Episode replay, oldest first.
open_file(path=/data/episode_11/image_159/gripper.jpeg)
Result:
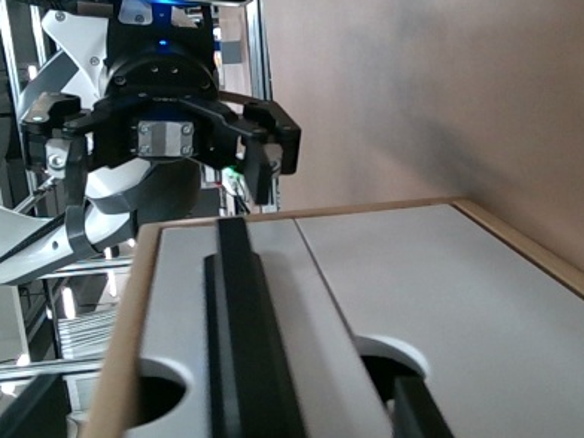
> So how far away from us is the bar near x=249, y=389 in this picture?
Looks like 15.4 cm.
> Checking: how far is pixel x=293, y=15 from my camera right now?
Approximately 91.2 cm.
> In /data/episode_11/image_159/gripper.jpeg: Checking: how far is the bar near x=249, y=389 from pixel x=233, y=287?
Roughly 6.0 cm in a straight line.
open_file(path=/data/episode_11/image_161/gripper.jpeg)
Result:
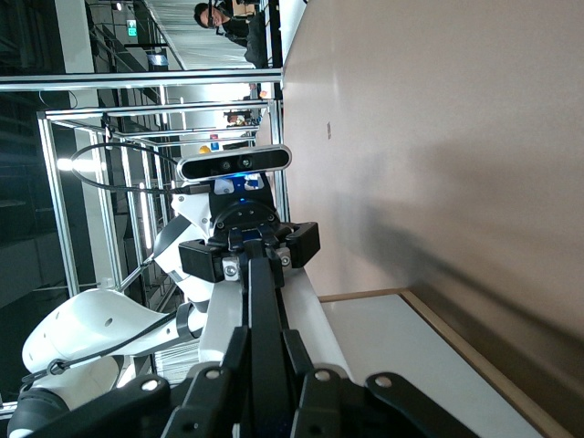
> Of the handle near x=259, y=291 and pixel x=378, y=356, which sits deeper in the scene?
My answer is pixel x=378, y=356.
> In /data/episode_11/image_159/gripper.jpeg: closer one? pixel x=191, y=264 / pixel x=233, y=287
The nearer one is pixel x=233, y=287.
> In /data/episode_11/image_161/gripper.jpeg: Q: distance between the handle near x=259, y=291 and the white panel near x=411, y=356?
Just about 16.5 cm.
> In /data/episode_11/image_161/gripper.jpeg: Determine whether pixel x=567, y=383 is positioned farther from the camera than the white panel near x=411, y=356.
Nope
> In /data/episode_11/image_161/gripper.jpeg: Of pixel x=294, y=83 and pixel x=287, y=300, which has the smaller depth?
Looks like pixel x=287, y=300.
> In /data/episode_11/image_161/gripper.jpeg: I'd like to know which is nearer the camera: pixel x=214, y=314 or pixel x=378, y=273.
The nearer one is pixel x=214, y=314.
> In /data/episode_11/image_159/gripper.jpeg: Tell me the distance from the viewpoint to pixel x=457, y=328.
The camera is 21.0 cm from pixel x=457, y=328.
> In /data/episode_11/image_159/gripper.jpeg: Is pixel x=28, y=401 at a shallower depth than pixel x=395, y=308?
Yep
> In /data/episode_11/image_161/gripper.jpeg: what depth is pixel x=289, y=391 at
I'd estimate 12.0 cm.
